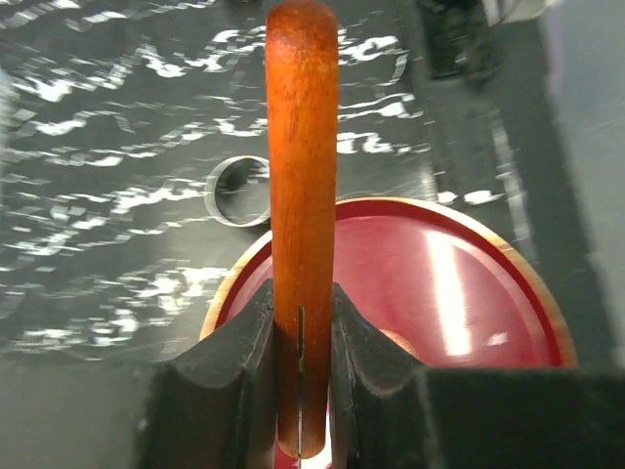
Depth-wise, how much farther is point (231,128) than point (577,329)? 0.101 m.
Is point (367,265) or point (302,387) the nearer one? point (302,387)
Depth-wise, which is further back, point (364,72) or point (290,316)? Point (364,72) sits farther back.
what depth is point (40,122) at 0.496 m.
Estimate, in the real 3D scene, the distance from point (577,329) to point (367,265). Straight line: 0.183 m.
